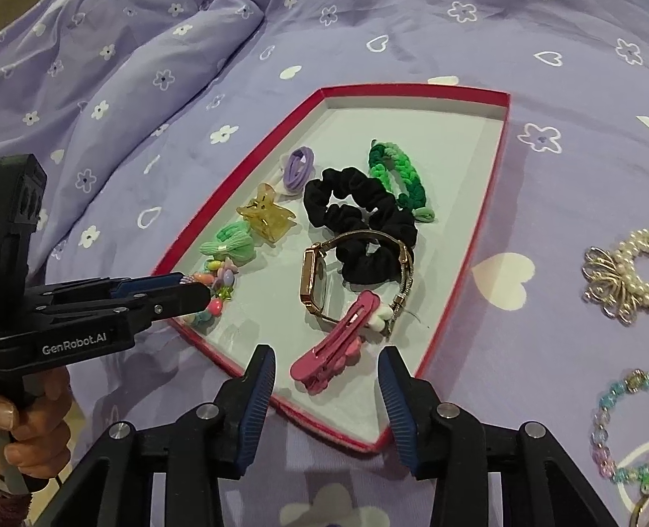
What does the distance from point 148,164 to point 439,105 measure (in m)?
0.428

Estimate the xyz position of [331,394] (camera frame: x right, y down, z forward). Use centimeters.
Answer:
(0.4, 6.6, 14.5)

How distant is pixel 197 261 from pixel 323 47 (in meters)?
0.398

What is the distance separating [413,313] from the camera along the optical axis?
15.7 cm

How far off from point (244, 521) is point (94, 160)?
602 mm

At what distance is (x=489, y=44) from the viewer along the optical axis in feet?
0.875

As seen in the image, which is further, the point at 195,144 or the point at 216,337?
the point at 195,144

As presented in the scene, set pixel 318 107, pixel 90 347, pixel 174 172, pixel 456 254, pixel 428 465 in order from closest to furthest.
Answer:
1. pixel 428 465
2. pixel 90 347
3. pixel 456 254
4. pixel 318 107
5. pixel 174 172

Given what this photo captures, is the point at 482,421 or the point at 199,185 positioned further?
the point at 199,185

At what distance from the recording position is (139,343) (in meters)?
0.208

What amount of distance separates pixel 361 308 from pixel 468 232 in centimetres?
8.5

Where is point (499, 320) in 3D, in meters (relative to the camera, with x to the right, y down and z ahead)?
(0.088, 0.028, 0.135)

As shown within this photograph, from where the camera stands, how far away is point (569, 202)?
157 mm

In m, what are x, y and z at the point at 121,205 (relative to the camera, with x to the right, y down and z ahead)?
(-0.302, -0.089, 0.379)

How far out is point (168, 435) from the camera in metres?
0.068

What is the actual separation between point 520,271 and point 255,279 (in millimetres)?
172

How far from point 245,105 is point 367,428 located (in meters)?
0.443

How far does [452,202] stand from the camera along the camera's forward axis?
19.2 cm

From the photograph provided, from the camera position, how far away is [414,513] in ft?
0.295

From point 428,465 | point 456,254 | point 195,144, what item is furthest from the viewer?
point 195,144

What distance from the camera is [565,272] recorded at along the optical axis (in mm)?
134

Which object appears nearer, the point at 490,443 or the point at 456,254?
the point at 490,443

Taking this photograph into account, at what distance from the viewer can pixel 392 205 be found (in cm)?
18.2
